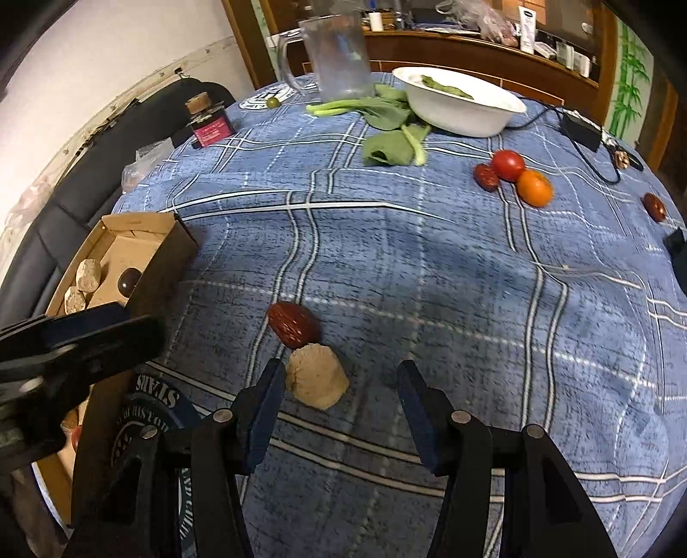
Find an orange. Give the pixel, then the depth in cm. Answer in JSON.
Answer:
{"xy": [533, 187], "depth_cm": 15.3}

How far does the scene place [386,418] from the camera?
0.116 metres

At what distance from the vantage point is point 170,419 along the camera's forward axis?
0.425ft

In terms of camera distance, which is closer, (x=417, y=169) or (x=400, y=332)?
(x=400, y=332)

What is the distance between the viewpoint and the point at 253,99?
0.383 m

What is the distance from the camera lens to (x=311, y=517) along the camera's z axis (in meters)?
0.094

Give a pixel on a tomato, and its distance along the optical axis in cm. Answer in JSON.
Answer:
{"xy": [509, 164], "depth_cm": 16.8}

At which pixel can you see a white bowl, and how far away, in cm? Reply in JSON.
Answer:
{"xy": [463, 113], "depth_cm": 18.3}

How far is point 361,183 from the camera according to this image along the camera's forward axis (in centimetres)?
18.4

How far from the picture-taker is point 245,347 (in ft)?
0.480

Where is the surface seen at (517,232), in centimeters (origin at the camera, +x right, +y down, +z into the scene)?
(12.8, -4.6, 15.5)

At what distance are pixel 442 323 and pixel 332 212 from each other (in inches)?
3.61

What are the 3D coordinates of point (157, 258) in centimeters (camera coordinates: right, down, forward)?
(-13.3, -2.8, 15.9)

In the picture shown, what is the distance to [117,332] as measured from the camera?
75mm

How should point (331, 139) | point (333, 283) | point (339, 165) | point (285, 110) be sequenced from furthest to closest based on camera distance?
point (285, 110) → point (331, 139) → point (339, 165) → point (333, 283)

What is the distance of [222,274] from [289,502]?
15.2 centimetres

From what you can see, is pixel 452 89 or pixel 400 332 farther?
pixel 452 89

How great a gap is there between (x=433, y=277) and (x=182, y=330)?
0.169 meters

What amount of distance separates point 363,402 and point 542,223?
187 mm

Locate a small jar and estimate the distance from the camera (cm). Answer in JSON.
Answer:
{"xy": [208, 122], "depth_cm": 27.9}

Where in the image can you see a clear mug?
(337,55)

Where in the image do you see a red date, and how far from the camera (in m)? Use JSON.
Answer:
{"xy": [293, 328], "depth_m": 0.133}

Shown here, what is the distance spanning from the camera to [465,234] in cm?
12.4
